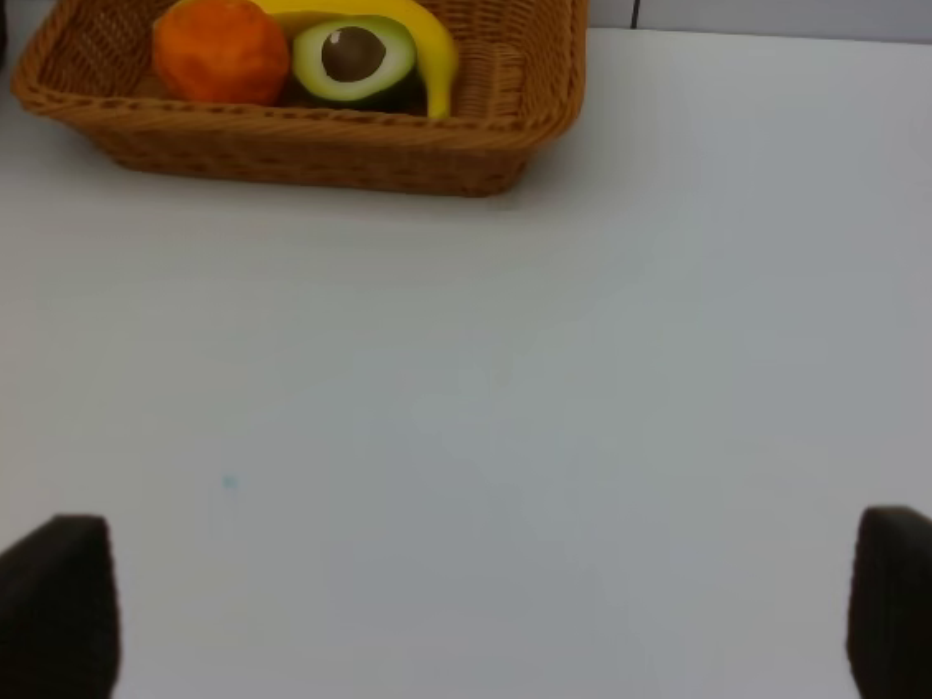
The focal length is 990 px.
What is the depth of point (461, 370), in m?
0.478
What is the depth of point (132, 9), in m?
0.628
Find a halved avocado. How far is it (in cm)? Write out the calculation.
Pixel: (353, 63)
Opposite edges: (292, 62), (414, 62)
Apparent span = 414 − 292 = 122 px
True span ≈ 7.2 cm
Depth = focal length × true span ÷ apparent span = 990 × 7.2 ÷ 122 = 58.4 cm
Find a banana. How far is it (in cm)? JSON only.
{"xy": [299, 2], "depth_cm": 60.3}
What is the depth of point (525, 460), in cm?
44.2
